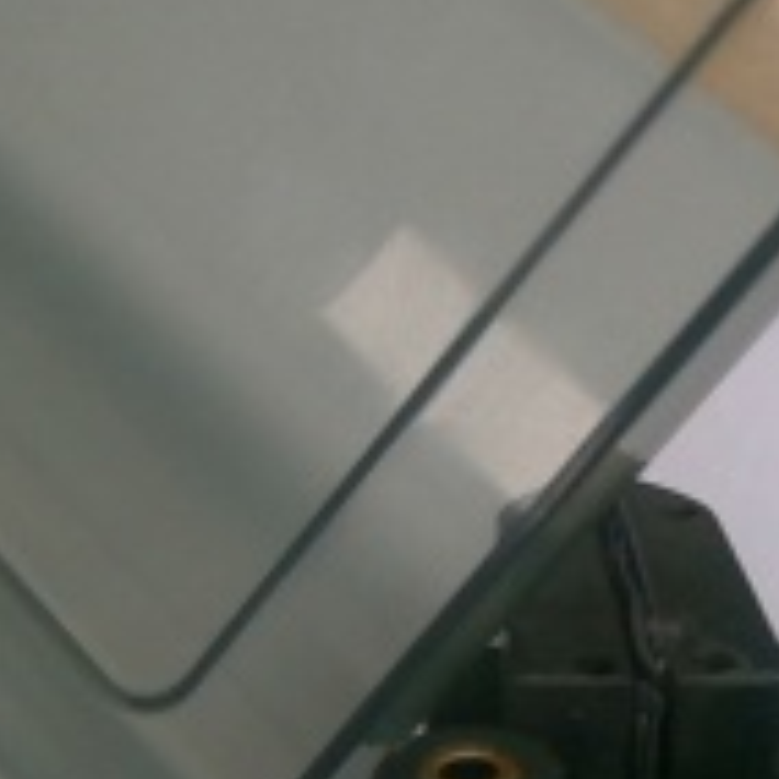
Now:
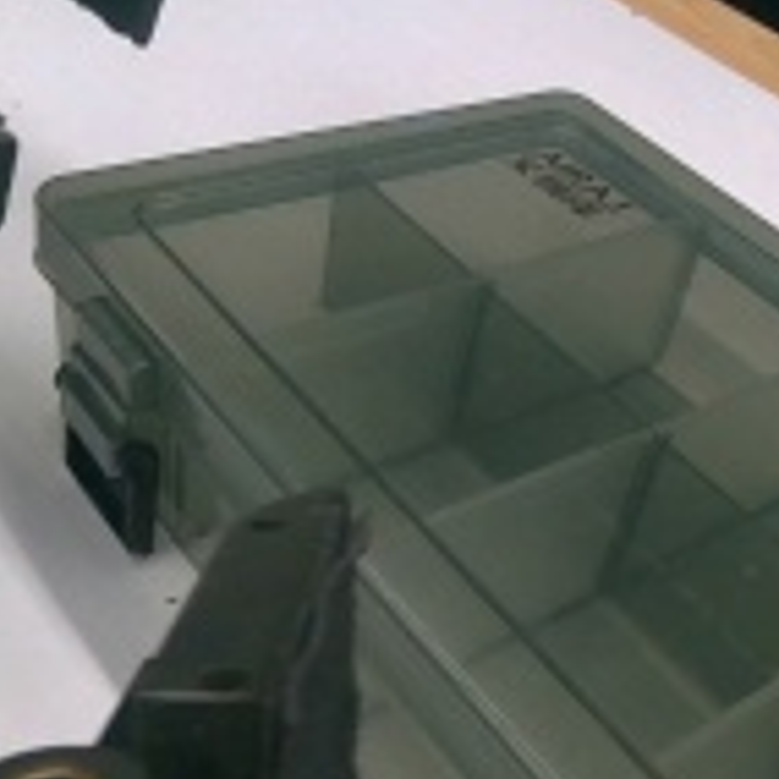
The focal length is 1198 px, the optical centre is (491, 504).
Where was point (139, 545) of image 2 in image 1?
out of view
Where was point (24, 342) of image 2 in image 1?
out of view
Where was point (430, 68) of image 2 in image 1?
out of view
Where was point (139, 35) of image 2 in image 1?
out of view
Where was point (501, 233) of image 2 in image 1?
out of view
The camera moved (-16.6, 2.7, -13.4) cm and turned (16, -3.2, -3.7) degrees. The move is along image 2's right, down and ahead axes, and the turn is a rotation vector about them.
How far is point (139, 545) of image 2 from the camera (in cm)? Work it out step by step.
Match in image 1: out of view, so can't triangulate
Depth ≈ 20.7 cm
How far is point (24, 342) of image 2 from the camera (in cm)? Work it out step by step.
Match in image 1: out of view, so can't triangulate
Depth ≈ 25.1 cm
